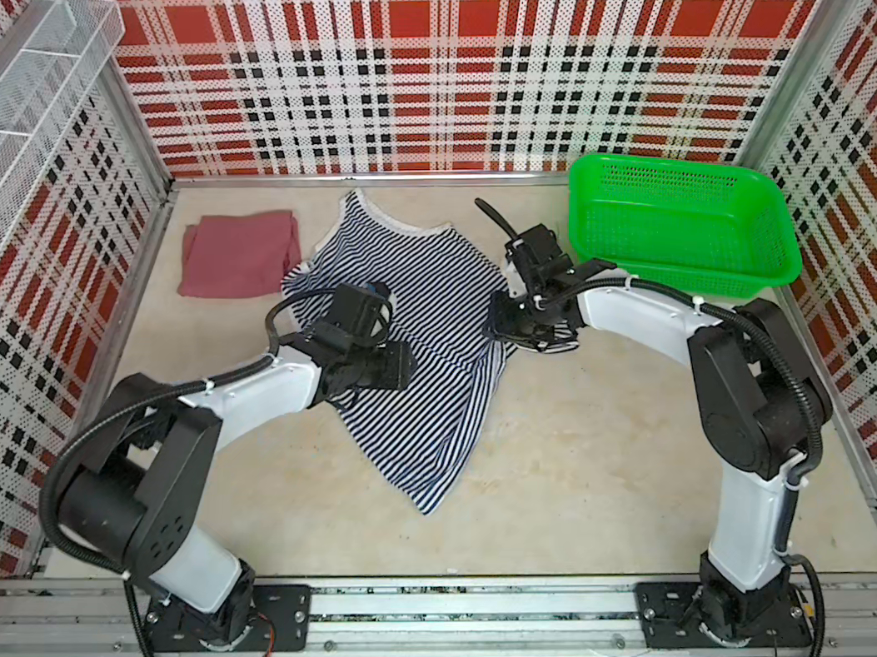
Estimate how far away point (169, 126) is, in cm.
117.7
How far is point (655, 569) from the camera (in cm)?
79.5
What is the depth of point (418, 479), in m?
0.841
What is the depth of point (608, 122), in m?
1.203
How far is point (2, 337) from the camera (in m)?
0.815
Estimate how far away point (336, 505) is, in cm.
83.9
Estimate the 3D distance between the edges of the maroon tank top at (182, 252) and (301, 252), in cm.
21.1
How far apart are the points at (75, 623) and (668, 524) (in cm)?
77.5
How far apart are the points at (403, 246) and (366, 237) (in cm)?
7.2
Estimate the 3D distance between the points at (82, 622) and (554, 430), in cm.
66.8
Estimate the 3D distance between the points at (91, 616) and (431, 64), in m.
0.951
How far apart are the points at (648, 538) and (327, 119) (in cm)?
87.9
